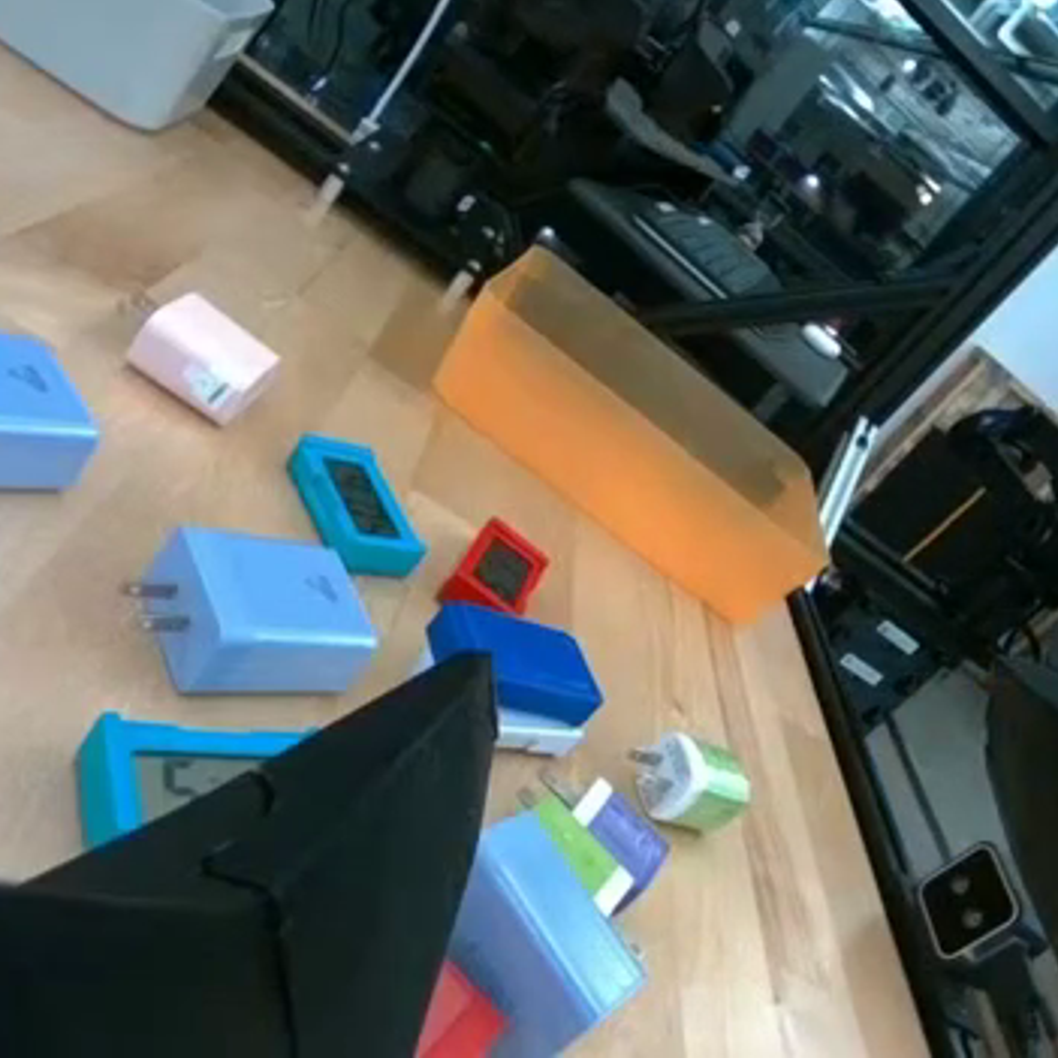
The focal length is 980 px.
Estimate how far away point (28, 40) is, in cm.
50.4
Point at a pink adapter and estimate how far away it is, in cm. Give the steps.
Position in the image: (197, 351)
Endpoints: (149, 317), (255, 396)
Apparent span = √((255 - 149)² + (396 - 317)²) = 132 px
Physical span ≈ 4.8 cm
Distance from the camera = focal length × physical span / apparent span = 980 × 4.8 / 132 = 35.6 cm
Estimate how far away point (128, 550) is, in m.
0.31
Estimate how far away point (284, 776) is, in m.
0.07
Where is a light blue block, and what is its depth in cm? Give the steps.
Position in the image: (278, 637)
Endpoints: (146, 610), (366, 610)
Apparent span = 366 - 146 = 220 px
Physical span ≈ 6.4 cm
Distance from the camera = focal length × physical span / apparent span = 980 × 6.4 / 220 = 28.5 cm
